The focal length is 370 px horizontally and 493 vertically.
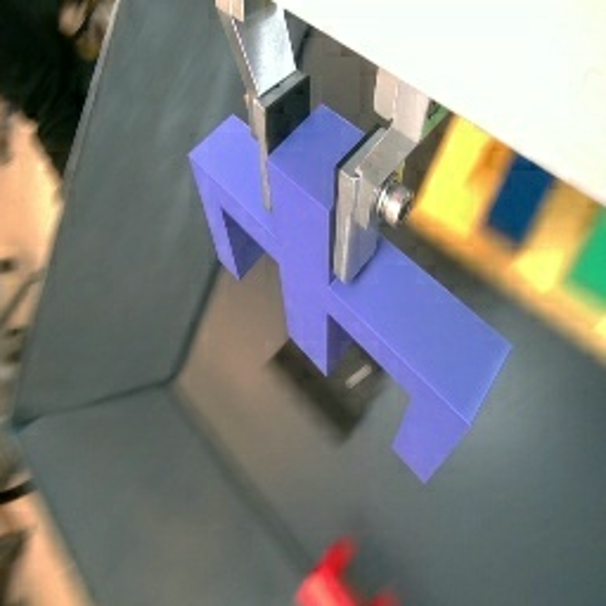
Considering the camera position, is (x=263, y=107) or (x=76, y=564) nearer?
(x=263, y=107)

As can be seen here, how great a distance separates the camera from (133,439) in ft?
1.789

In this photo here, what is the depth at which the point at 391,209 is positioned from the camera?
0.108 m

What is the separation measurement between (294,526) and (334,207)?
433 millimetres

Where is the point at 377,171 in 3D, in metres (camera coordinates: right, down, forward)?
(0.023, -0.028, 0.106)

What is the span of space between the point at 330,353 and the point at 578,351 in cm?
29.9

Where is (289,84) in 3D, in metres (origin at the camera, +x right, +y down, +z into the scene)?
(-0.002, -0.059, 0.133)

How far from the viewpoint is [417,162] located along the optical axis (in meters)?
0.417

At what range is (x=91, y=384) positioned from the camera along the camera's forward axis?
1.824ft

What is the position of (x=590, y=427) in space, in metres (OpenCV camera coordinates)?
(0.274, 0.087, 0.340)

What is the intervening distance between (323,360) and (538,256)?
0.791 ft

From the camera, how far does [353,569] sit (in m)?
0.440

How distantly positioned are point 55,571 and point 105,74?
2636mm

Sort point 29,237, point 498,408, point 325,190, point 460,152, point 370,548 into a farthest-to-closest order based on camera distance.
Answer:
1. point 29,237
2. point 370,548
3. point 498,408
4. point 460,152
5. point 325,190

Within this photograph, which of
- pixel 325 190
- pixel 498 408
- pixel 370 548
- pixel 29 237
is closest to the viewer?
pixel 325 190

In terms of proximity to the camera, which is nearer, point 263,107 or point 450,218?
point 263,107

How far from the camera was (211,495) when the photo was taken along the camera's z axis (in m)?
0.510

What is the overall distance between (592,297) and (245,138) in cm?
27.4

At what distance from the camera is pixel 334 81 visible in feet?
1.531

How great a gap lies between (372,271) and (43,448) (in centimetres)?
57.9

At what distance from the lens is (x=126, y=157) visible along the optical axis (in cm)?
46.6

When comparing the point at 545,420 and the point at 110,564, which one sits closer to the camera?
the point at 545,420

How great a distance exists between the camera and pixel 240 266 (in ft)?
0.717
